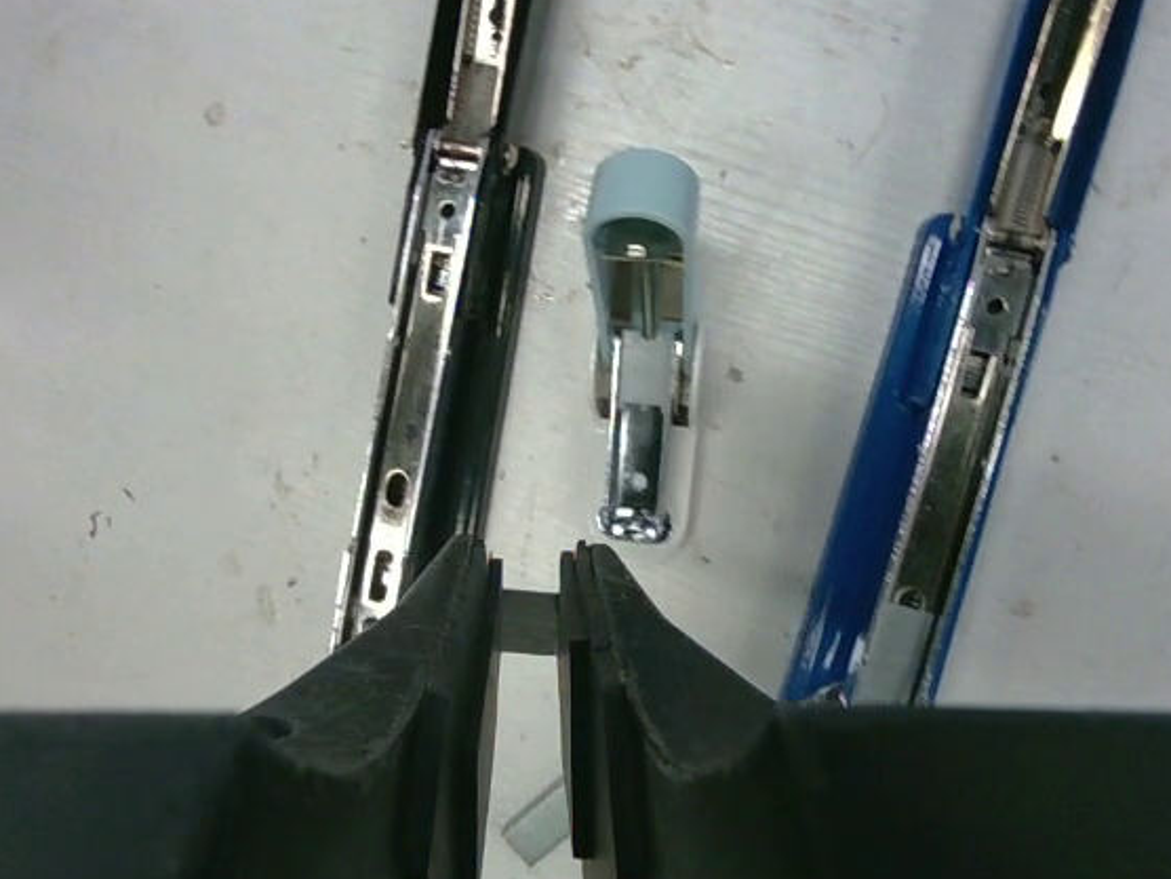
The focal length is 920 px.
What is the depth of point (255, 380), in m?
0.270
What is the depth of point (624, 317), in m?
0.212
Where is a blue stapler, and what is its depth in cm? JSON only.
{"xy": [990, 251], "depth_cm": 20.3}
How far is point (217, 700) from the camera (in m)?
0.283
